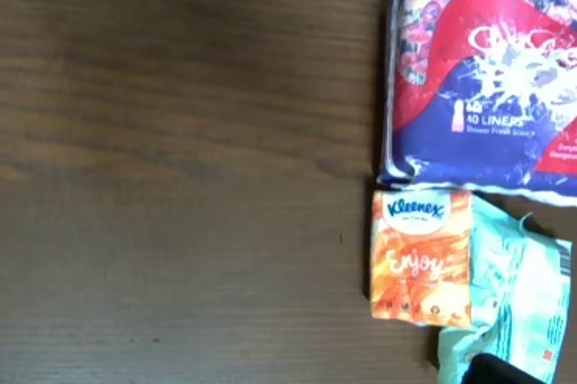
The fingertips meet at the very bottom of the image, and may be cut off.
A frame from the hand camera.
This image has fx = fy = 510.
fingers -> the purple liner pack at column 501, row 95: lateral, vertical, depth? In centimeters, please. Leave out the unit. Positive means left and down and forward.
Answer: [-15.0, -0.7, 19.2]
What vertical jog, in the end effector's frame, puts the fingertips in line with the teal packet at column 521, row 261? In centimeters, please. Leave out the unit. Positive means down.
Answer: 8.3
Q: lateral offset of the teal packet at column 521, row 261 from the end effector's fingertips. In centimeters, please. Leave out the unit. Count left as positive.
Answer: -17.4
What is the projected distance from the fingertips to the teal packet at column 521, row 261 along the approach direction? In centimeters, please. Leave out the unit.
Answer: 17.2
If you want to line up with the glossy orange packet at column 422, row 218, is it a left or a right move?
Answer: right
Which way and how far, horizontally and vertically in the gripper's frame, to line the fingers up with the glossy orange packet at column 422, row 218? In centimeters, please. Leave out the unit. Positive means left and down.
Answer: [-11.4, 5.9]
